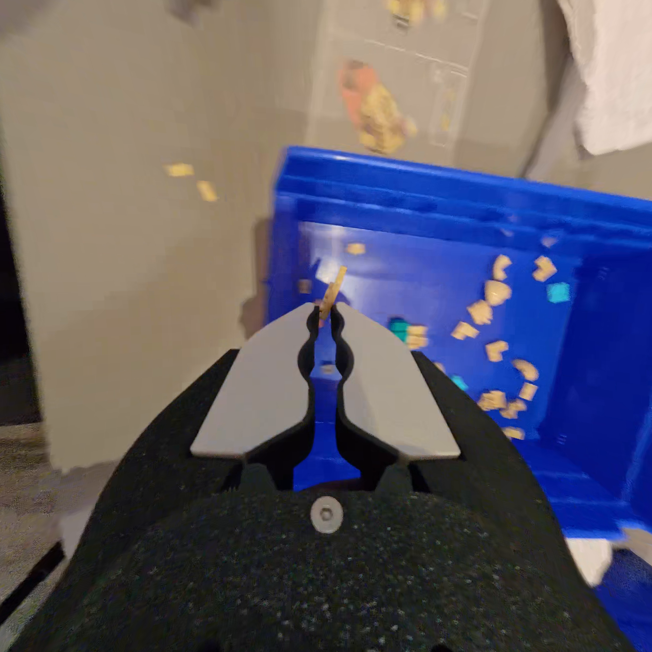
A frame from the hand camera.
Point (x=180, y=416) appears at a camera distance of 2.8 in.
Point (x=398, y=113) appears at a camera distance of 8.8 in.
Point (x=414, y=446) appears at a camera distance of 2.6 in.
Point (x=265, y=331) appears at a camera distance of 4.1 in.
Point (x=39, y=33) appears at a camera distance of 7.9 in.
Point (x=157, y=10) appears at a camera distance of 8.0 in.
